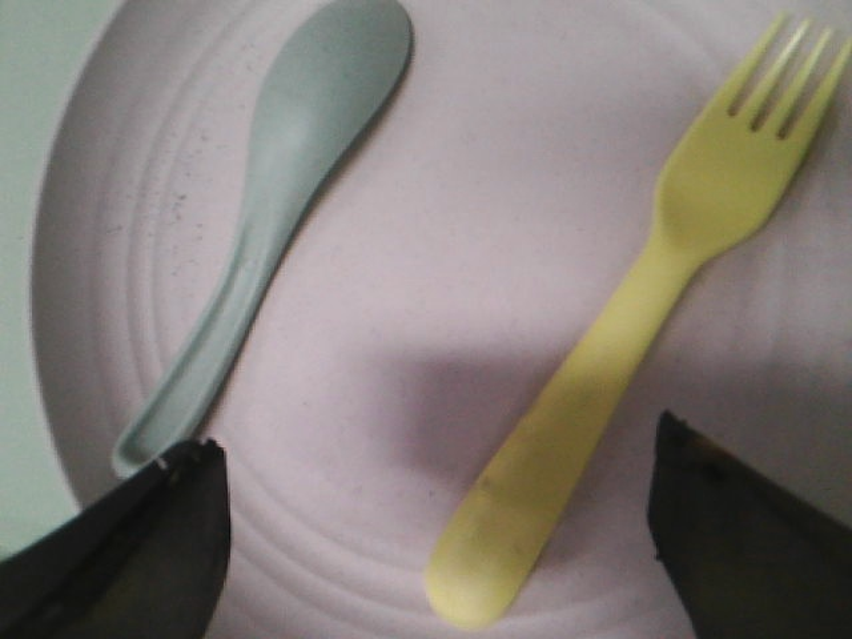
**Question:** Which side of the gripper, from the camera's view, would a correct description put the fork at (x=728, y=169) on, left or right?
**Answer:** right

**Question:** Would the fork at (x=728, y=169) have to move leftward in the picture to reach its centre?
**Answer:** yes

